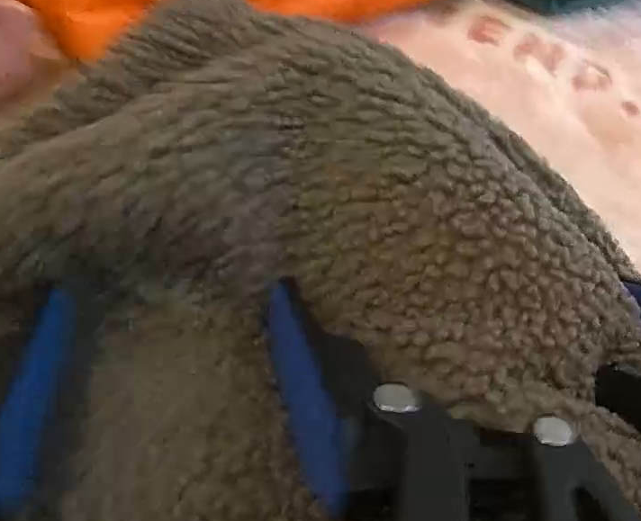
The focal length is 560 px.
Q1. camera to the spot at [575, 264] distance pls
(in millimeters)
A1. 119 mm

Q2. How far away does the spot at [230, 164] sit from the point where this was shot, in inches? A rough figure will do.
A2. 4 in

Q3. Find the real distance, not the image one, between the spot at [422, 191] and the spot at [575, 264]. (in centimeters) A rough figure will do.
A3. 4 cm

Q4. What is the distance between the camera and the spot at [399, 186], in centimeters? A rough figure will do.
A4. 12 cm

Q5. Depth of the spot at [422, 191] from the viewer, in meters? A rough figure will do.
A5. 0.12 m

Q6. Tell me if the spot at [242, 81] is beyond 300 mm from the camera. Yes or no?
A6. no

